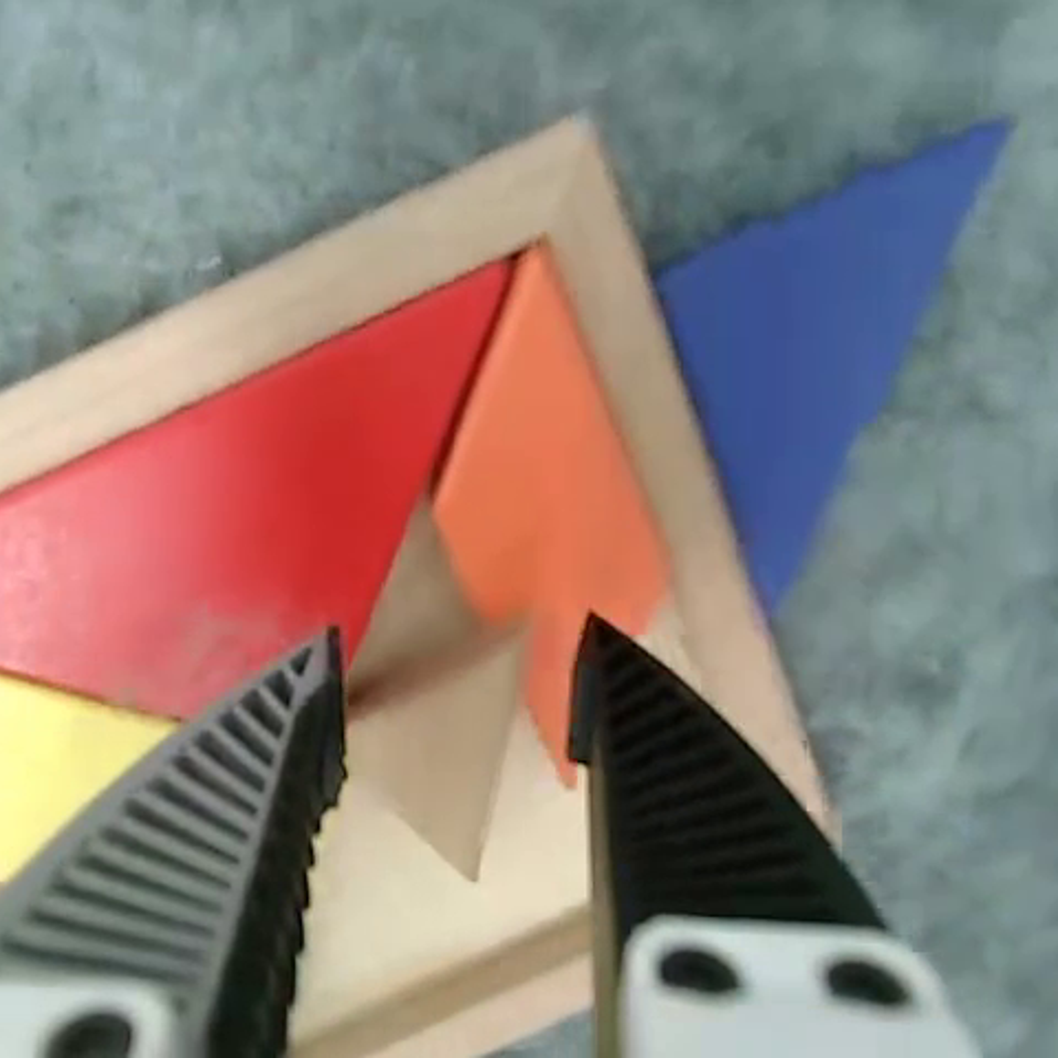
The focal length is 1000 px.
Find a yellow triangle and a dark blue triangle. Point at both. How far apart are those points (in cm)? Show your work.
Yellow triangle: at (9, 754), depth ~ 12.7 cm
Dark blue triangle: at (794, 318), depth ~ 10.2 cm
Gap across the image ~ 10.3 cm
Depth gap = 12.7 - 10.2 = 2.5 cm
Total distance = sqrt(gap across the image**2 + depth gap**2) = sqrt(10.3**2 + 2.5**2) = 10.6 cm
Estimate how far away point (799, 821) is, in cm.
9.0
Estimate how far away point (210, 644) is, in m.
0.118
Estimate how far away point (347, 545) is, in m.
0.112
